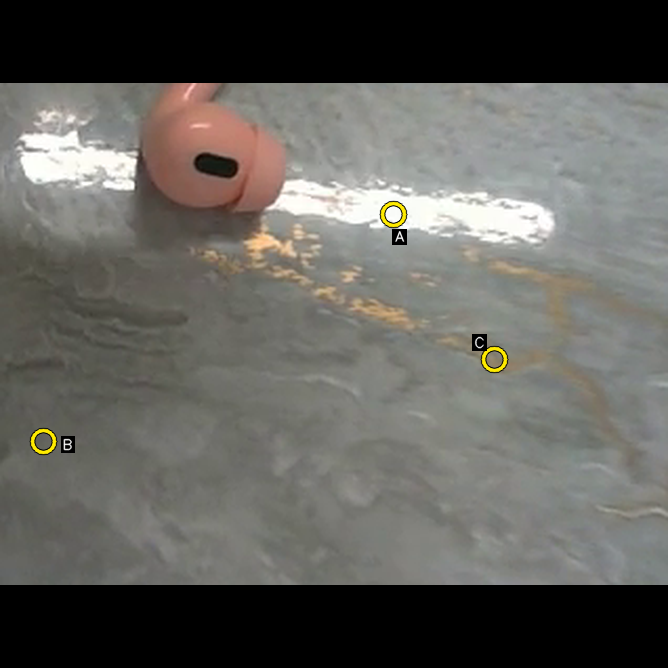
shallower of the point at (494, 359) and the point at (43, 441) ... the point at (43, 441)
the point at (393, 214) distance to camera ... 136mm
